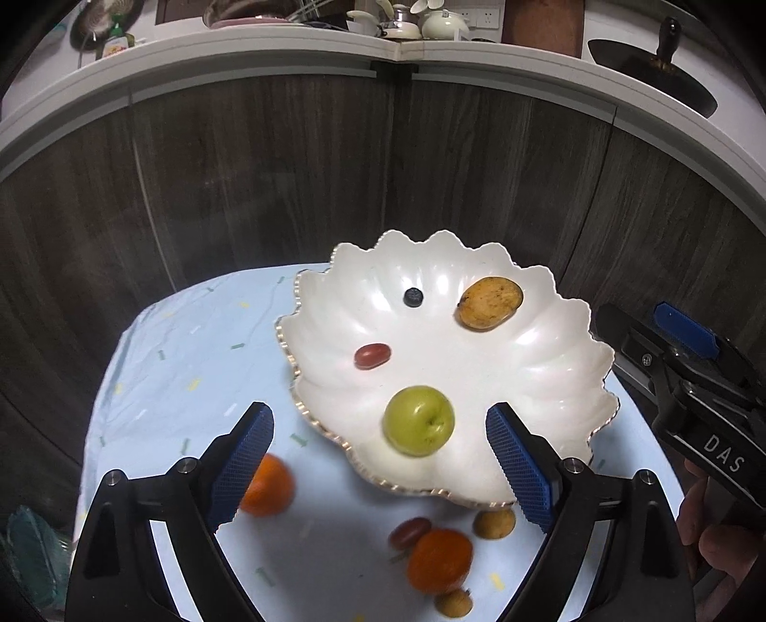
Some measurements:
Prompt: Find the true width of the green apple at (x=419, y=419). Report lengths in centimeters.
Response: Approximately 5.0 cm.

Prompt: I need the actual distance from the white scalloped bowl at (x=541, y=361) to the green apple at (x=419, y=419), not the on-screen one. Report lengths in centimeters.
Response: Approximately 15.7 cm.

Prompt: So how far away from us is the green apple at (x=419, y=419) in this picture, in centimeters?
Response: Approximately 18.7 cm.

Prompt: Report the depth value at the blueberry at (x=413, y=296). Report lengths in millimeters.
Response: Approximately 313 mm.

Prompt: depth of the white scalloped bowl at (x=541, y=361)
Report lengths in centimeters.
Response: Approximately 26.2 cm.

